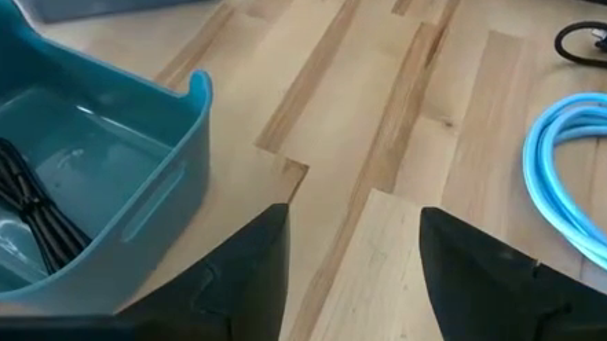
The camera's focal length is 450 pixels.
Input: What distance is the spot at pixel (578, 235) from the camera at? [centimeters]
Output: 25.2
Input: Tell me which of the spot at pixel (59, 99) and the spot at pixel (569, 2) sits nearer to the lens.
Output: spot at pixel (59, 99)
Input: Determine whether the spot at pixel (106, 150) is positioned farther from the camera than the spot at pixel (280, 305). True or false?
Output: true
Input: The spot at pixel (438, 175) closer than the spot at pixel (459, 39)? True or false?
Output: true
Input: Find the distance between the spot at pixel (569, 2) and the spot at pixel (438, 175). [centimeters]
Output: 25.5
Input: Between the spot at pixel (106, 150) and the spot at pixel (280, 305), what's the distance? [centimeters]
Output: 25.1
